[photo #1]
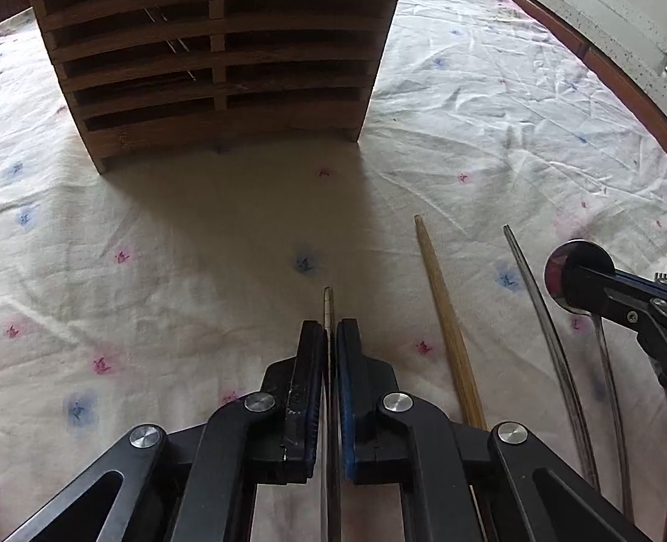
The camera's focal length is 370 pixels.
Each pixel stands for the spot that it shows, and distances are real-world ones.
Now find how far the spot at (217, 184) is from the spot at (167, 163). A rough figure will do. 30 mm.
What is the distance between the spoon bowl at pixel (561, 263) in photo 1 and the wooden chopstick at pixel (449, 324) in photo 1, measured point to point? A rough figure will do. 62 mm.
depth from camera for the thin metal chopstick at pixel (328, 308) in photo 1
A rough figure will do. 141 mm.
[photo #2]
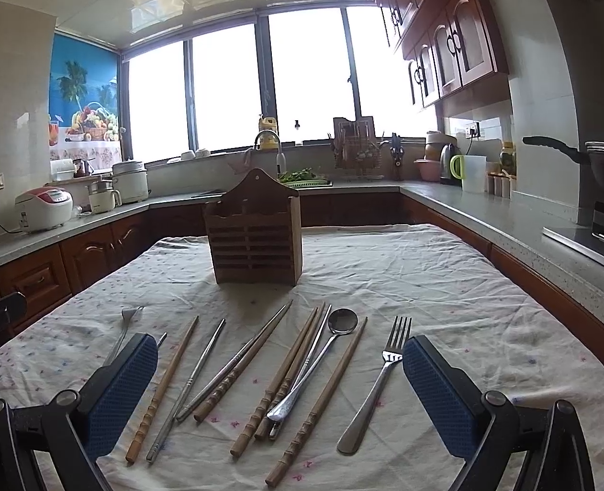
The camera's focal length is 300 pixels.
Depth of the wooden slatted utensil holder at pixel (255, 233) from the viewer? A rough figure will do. 455 mm.
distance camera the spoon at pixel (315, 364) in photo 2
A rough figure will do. 270 mm.
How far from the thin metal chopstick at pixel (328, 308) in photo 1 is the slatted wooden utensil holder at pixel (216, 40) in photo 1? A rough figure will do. 113 mm.
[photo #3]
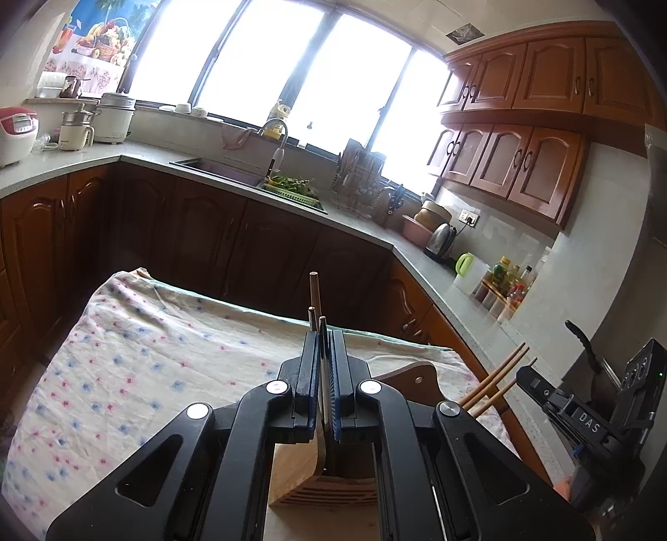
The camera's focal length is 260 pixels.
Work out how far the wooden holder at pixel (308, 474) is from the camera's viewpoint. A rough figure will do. 127 mm.
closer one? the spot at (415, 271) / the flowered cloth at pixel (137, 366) The flowered cloth at pixel (137, 366).
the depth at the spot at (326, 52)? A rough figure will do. 1332 mm.
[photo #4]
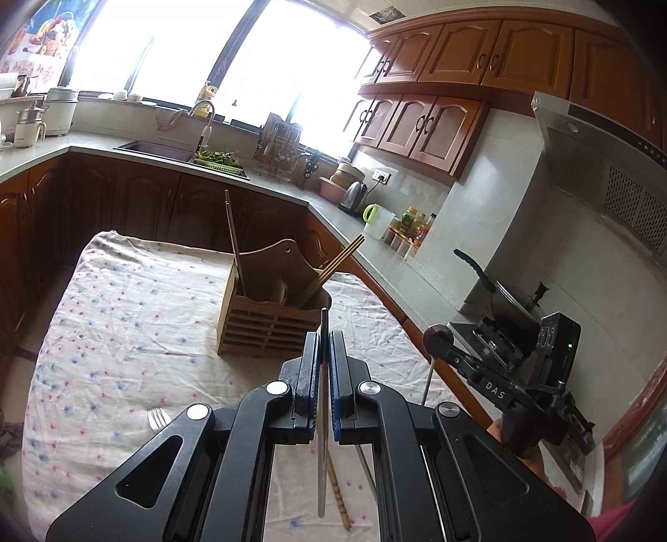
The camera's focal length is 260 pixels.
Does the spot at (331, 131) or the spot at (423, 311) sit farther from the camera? The spot at (331, 131).
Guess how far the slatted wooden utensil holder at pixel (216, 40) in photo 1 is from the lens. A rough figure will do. 119 mm.
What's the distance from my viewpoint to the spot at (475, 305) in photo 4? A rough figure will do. 896 mm.
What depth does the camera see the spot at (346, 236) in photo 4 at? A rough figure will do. 1102 mm.
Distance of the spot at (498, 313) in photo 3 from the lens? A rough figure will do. 872 mm.
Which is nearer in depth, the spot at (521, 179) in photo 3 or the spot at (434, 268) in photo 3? The spot at (521, 179) in photo 3.
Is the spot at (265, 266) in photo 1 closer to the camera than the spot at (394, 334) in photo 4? Yep.
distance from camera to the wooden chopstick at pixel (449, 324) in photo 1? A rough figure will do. 146 mm.
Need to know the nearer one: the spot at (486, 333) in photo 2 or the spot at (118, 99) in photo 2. The spot at (486, 333) in photo 2.
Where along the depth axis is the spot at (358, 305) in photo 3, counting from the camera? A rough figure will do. 1352 mm.
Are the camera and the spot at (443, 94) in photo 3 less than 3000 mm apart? Yep.
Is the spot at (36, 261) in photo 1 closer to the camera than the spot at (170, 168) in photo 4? Yep.
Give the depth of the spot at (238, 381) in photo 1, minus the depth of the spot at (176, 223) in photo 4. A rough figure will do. -1073 mm.
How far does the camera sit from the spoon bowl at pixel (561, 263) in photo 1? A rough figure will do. 148 mm.
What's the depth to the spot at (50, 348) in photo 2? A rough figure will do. 269 mm.
